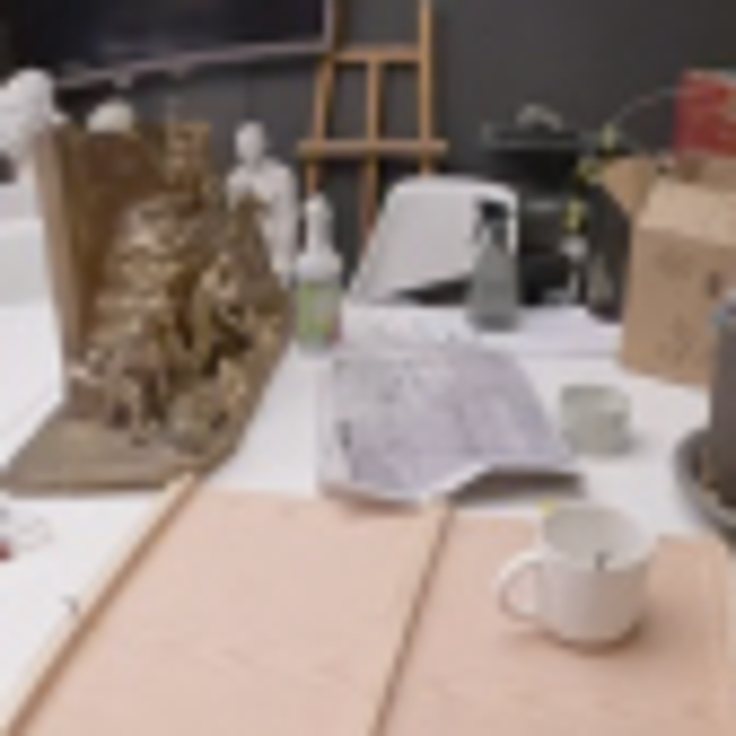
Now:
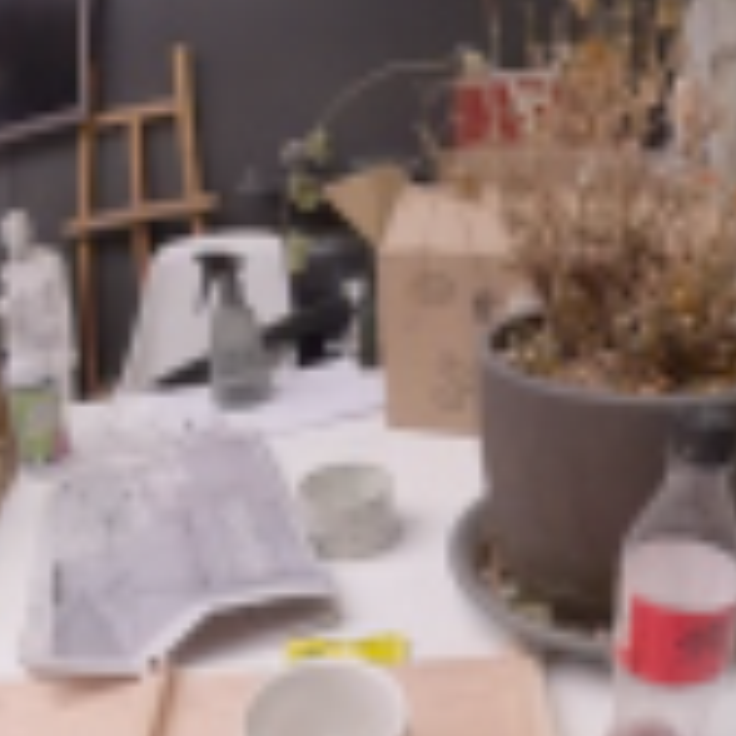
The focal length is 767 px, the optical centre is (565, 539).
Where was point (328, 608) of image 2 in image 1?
[574, 485]
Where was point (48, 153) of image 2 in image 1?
[285, 76]
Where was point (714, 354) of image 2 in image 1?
out of view
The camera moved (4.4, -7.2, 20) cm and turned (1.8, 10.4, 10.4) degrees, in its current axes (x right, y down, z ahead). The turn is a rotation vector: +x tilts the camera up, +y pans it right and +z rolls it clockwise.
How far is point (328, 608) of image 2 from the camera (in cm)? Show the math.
In image 1: (574, 485)
Lens distortion: too large to triangulate
Depth ~ 58.9 cm
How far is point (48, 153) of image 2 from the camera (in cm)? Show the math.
In image 1: (285, 76)
Lens distortion: too large to triangulate
Depth ~ 178.7 cm
